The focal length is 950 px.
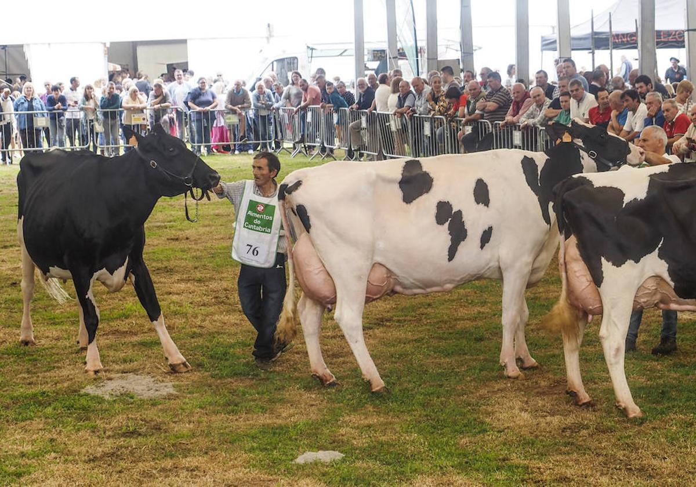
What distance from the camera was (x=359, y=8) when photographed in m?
26.6

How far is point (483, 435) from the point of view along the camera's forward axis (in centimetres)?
606

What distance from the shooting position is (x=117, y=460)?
19.2 ft

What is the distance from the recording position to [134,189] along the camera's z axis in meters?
7.76

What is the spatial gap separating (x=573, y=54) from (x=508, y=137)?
1055 inches

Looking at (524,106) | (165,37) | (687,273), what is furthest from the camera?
(165,37)

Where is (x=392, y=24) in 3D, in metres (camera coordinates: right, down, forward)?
(1.20, -5.91, 25.72)

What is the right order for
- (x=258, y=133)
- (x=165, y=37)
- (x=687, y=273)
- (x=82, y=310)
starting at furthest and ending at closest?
(x=165, y=37) → (x=258, y=133) → (x=82, y=310) → (x=687, y=273)

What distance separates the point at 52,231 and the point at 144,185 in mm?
881

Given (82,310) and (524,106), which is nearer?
(82,310)

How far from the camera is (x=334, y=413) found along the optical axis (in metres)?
6.62

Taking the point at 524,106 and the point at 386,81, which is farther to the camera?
the point at 386,81

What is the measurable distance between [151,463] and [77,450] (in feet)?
1.93

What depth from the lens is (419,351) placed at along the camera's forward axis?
8.12 meters

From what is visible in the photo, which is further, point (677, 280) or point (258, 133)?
point (258, 133)

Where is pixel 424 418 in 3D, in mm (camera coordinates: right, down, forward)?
(518, 1183, 6430)

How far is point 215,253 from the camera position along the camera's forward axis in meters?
12.8

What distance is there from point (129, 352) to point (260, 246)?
1689 mm

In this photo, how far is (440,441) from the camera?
595 cm

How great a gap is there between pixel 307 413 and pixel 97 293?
4953 millimetres

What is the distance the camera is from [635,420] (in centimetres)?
619

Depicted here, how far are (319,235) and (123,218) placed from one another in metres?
1.75

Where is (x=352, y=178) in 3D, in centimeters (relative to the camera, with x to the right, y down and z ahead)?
(3, -48, 710)
